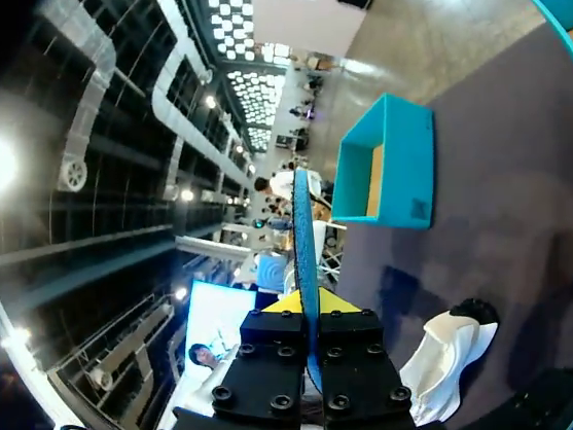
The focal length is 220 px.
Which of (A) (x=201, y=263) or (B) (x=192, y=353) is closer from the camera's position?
(B) (x=192, y=353)

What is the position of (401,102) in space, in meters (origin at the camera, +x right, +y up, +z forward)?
(0.259, 0.262, 0.400)

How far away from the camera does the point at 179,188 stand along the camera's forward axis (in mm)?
6762

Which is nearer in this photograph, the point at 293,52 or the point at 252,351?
the point at 252,351

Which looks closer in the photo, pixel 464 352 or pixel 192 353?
pixel 464 352

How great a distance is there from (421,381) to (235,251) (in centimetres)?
692.5

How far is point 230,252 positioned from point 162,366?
16.295 feet

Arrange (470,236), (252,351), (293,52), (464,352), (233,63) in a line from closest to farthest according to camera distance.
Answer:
1. (252,351)
2. (464,352)
3. (470,236)
4. (293,52)
5. (233,63)

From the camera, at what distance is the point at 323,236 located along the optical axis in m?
1.908

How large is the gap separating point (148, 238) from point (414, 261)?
7.075 meters

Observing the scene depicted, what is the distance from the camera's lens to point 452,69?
1033 mm

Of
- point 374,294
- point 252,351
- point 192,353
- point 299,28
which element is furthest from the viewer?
point 299,28

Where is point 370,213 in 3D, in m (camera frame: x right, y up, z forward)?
(0.297, 0.005, 0.725)

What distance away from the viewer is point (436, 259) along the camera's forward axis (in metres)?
0.364

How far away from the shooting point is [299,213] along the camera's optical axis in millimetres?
101

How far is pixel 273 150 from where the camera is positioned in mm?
7428

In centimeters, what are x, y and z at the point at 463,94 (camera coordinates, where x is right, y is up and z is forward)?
(36.5, 25.9, 28.8)

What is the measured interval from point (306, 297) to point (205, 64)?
26.487 ft

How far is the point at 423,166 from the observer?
40.0 cm

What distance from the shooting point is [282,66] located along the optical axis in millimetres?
6207

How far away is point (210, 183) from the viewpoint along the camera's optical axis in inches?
313.43

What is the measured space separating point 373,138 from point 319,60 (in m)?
6.556

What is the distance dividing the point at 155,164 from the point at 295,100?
200.06 inches
